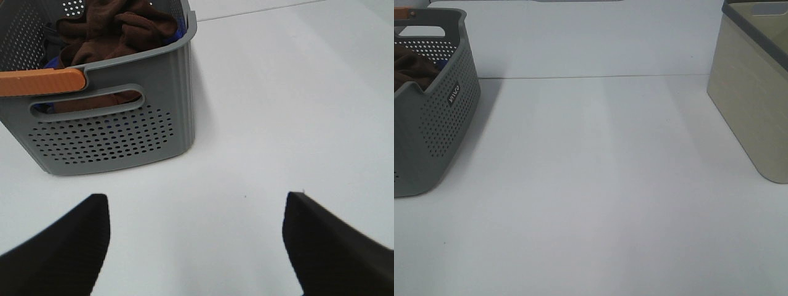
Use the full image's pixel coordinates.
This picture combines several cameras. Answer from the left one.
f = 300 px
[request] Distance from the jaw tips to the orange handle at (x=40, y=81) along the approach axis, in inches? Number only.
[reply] 7.3
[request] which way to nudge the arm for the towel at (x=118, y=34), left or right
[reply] left
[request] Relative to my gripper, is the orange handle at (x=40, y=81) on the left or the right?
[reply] left
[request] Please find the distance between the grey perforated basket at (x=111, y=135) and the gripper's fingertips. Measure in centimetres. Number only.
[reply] 27.2
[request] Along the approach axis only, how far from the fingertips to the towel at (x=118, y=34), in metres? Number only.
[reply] 0.379
